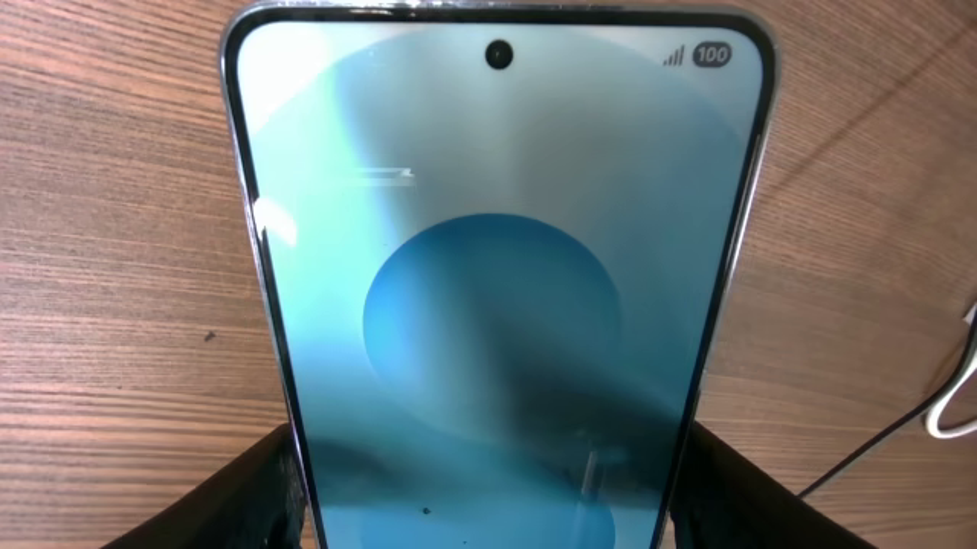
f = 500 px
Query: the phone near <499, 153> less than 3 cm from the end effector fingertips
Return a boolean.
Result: false
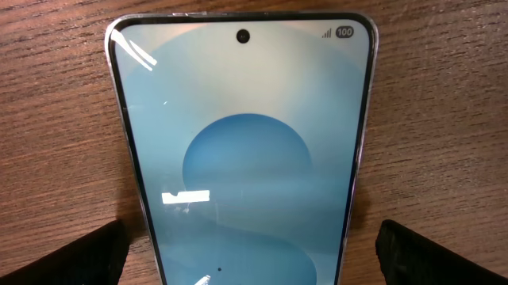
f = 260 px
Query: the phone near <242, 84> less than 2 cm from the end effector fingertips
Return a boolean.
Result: false
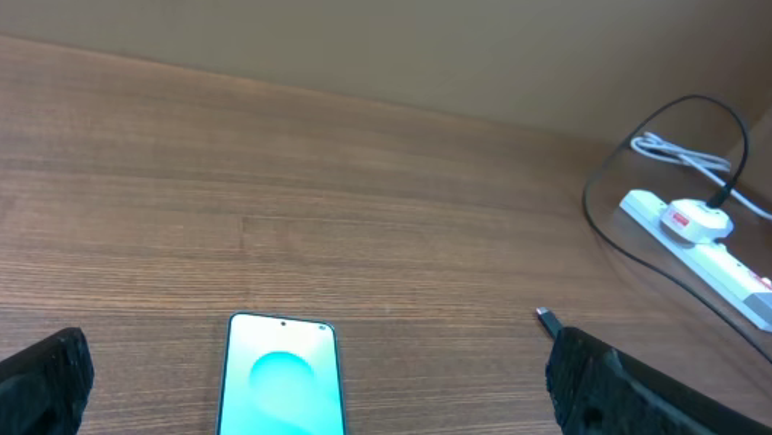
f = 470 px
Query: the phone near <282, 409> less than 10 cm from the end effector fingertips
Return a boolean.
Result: false
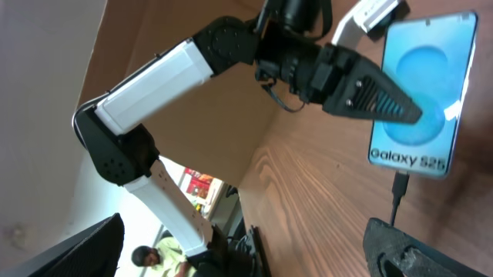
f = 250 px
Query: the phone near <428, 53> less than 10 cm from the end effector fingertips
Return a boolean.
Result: false
